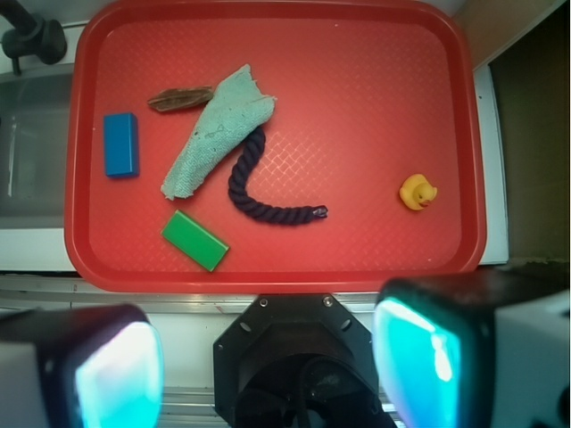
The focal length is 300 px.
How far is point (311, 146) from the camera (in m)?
0.30
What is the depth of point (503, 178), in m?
0.31
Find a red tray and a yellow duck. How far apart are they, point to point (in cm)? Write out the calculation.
Red tray: at (357, 53), depth ≈ 31.2 cm
Yellow duck: at (417, 191), depth ≈ 29.2 cm
Difference in the image plane ≈ 16.1 cm
Depth difference = 31.2 - 29.2 = 2.0 cm
Straight-line distance = sqrt(difference in the image plane^2 + depth difference^2) = sqrt(16.1^2 + 2.0^2) = 16.2 cm
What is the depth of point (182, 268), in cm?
29.1
